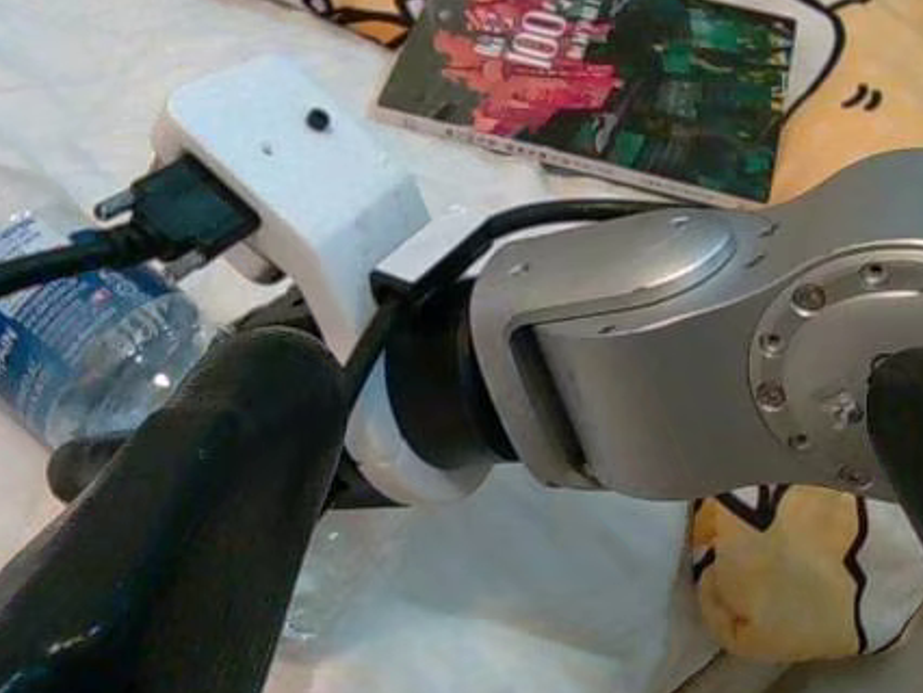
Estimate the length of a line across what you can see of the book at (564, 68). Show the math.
Physical size ≈ 20.3 cm
Edges: (410, 32), (782, 119)
Size in pixels = √((782 − 410)² + (119 − 32)²) = 382 px
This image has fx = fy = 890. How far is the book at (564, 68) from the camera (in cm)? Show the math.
Distance from the camera = focal length × physical size ÷ size in pixels = 890 × 20.3 ÷ 382 = 47.3 cm
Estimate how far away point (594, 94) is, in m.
0.466
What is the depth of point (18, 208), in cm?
29.8
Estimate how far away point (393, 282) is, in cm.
20.6
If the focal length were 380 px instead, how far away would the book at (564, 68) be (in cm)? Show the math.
Distance from the camera = focal length × physical size ÷ size in pixels = 380 × 20.3 ÷ 382 = 20.2 cm
